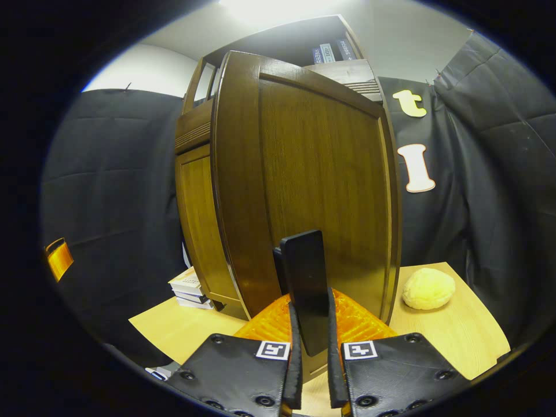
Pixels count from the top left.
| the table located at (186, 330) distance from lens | 440 millimeters |
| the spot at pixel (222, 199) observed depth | 129 millimeters |
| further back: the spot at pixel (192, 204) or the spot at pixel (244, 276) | the spot at pixel (192, 204) |
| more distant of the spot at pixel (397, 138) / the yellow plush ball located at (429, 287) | the spot at pixel (397, 138) |
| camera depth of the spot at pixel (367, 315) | 86 millimeters |
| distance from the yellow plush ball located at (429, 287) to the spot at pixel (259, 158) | 563 millimeters |
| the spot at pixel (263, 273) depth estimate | 145 millimeters |
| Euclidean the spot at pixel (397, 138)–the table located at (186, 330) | 1354 millimeters |
